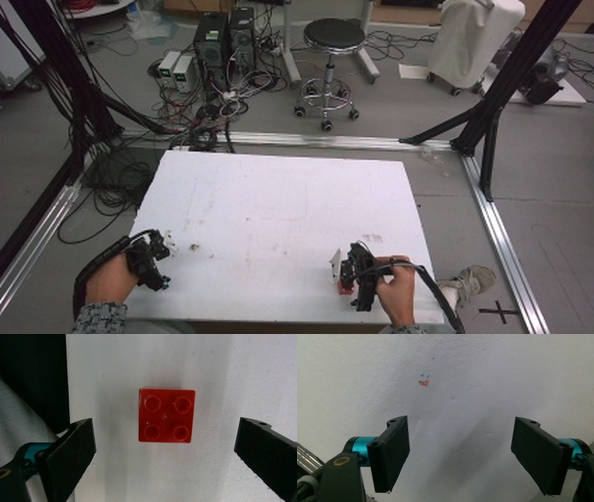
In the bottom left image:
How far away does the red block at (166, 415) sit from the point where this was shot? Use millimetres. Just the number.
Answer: 89
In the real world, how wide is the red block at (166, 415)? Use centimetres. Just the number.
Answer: 3.1
